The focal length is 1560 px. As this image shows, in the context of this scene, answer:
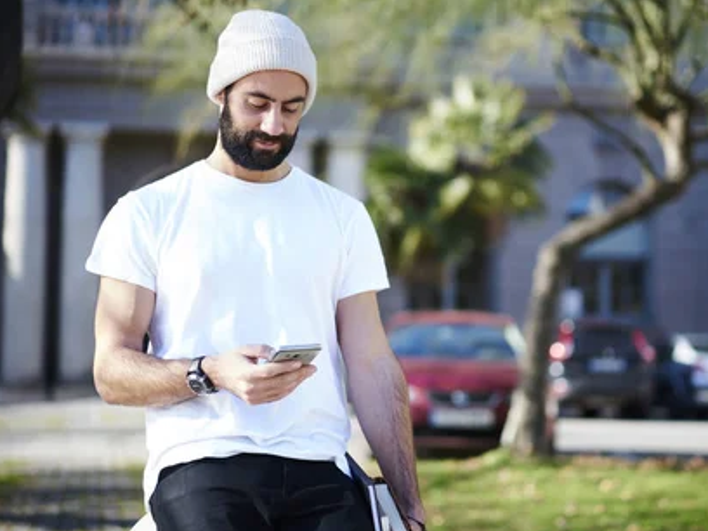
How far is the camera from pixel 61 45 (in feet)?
103

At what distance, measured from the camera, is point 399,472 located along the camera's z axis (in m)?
3.80

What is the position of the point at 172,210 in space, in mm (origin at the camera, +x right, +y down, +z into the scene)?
(-419, -126, 3630)

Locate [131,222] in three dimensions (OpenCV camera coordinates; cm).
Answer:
(-51, -10, 362)

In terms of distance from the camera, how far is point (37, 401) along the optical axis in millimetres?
29178

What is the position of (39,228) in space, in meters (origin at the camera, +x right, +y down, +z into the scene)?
(-6.16, -0.73, 30.83)

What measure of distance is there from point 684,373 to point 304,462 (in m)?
24.6

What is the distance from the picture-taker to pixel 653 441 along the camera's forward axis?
20.3 metres

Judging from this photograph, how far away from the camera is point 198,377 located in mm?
3383

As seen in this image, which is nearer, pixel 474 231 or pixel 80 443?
pixel 80 443

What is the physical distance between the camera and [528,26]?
624 inches

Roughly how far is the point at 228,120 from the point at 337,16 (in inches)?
456

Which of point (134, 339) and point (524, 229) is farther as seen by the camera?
point (524, 229)

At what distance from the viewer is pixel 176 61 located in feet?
55.1

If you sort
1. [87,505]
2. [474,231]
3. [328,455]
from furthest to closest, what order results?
[474,231] > [87,505] > [328,455]

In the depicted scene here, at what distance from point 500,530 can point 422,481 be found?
11.3 ft

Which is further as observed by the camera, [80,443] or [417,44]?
[80,443]

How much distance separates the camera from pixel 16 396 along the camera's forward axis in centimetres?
3014

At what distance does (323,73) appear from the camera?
16467 millimetres

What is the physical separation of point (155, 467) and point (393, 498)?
0.56 metres

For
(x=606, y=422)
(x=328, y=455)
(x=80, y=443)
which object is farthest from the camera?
(x=606, y=422)

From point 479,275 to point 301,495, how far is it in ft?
101

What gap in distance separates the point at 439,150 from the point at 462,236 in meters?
1.77
